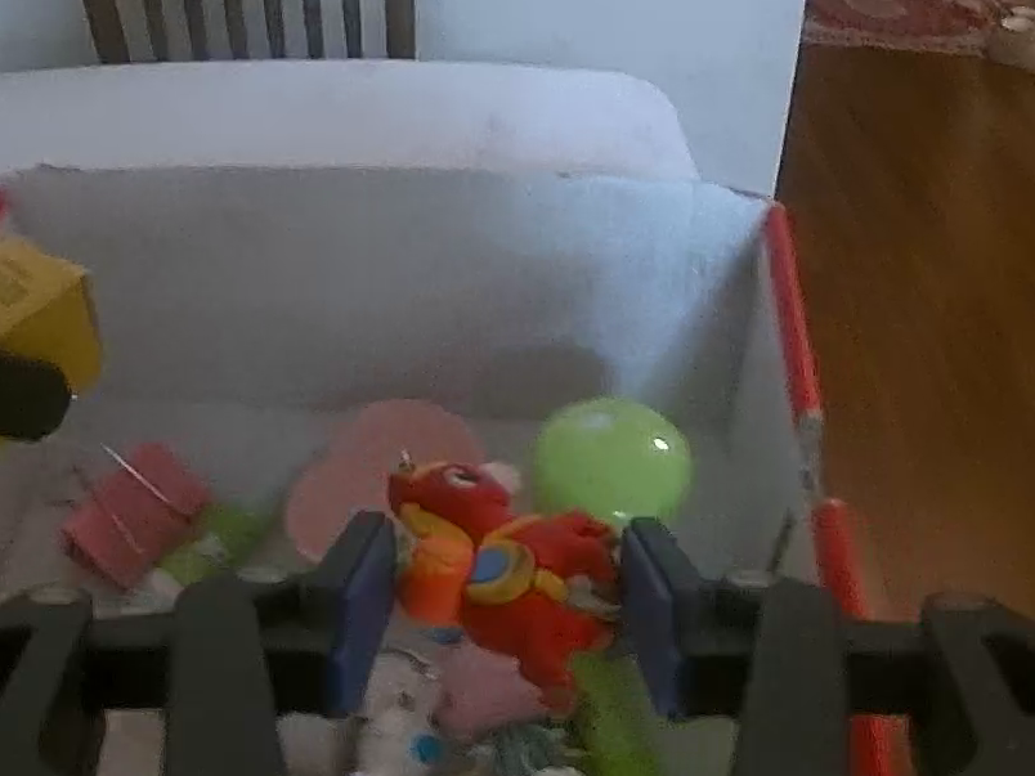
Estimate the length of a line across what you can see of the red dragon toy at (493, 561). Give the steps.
Real span ≈ 4.2 cm
Endpoints: (387, 494), (610, 635)
Span in the image = √((610 − 387)² + (635 − 494)²) = 264 px
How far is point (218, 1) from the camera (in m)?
1.21
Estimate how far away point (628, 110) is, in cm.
55.5
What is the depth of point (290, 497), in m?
0.32
